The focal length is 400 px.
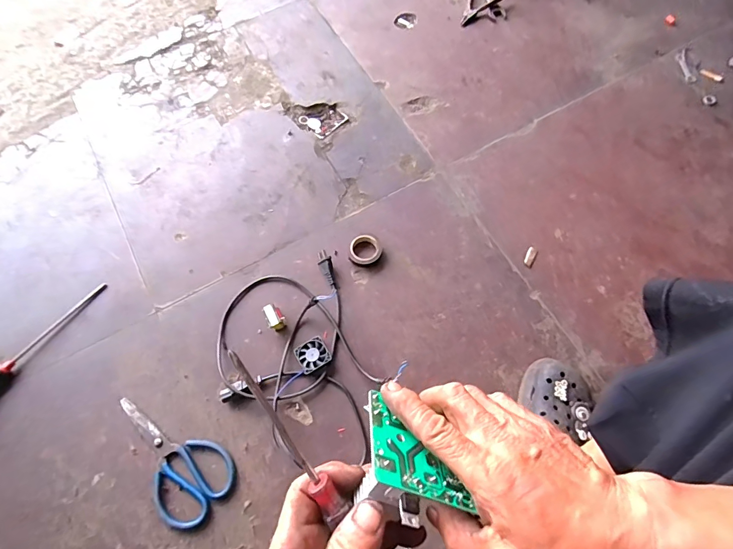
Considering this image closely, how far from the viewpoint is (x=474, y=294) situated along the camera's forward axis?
0.706m

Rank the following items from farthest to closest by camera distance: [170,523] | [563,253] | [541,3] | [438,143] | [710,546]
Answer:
[541,3], [438,143], [563,253], [170,523], [710,546]

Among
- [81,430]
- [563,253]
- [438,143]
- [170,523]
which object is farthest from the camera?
[438,143]

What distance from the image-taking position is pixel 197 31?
0.947 m

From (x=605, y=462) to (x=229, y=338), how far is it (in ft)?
1.828

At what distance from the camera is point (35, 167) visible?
813 mm

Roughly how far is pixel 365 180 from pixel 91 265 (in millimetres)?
540

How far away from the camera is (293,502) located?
0.804 feet

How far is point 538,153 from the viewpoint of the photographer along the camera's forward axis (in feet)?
2.656

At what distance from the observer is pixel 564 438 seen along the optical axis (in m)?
0.251

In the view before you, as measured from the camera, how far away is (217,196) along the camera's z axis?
783 mm

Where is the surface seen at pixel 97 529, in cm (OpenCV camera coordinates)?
(-39.3, 37.3, 58.5)

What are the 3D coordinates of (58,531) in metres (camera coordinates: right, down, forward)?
(-0.449, 0.375, 0.581)

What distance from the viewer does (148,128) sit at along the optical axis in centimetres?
84.1

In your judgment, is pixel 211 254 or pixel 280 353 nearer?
pixel 280 353

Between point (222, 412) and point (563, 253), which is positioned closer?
point (222, 412)

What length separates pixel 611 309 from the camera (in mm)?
693

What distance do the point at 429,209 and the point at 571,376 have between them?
1.236 ft

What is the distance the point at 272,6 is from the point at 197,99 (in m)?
0.320

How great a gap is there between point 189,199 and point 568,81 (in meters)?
0.848

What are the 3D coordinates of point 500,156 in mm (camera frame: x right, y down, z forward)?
(271, -240, 810)

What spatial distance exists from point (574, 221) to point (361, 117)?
474 millimetres

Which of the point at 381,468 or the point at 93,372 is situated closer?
the point at 381,468
